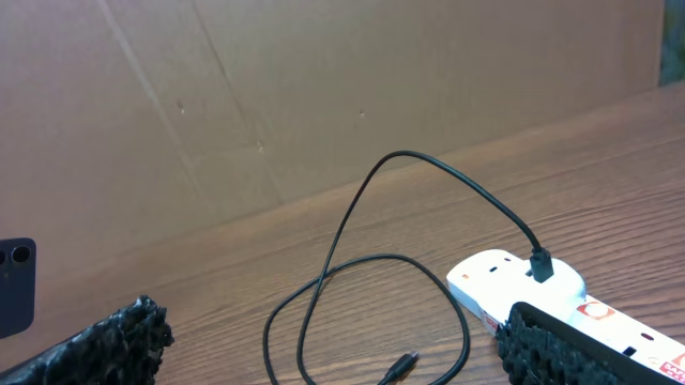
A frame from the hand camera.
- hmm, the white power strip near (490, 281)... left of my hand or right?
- For alignment with the white power strip near (490, 281), the direction of travel is right.
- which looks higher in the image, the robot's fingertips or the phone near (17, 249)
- The phone near (17, 249) is higher in the image.
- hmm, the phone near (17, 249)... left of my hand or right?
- For alignment with the phone near (17, 249), the direction of travel is left.
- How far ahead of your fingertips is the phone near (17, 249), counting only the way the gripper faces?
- Only counting the approach direction, the phone near (17, 249) is forward of the fingertip plane by 0.15 m.
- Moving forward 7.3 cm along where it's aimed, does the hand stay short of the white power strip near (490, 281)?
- yes
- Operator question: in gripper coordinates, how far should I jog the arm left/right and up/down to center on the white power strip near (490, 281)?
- In the end effector's frame, pointing the fingers straight at the white power strip near (490, 281) calls for a shift of 0.13 m right and 0.12 m down.
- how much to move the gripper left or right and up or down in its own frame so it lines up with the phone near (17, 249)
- Aligning the claw with the phone near (17, 249) in the gripper frame takes 0.25 m left and 0.08 m down.
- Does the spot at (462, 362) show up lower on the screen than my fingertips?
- Yes.
